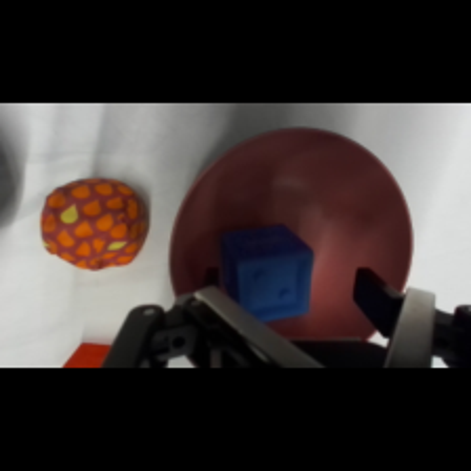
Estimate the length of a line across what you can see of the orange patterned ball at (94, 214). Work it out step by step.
Physical span ≈ 6.4 cm
Edges: (94, 179), (94, 270)
Apparent span = 270 - 179 = 91 px
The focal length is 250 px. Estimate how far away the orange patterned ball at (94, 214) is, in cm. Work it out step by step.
Distance from the camera = focal length * physical span / apparent span = 250 * 6.4 / 91 = 17.6 cm
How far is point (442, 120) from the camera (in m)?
0.238
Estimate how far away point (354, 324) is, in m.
0.205
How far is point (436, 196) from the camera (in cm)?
24.9
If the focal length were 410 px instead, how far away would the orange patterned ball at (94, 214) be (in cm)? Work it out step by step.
Distance from the camera = focal length * physical span / apparent span = 410 * 6.4 / 91 = 28.8 cm
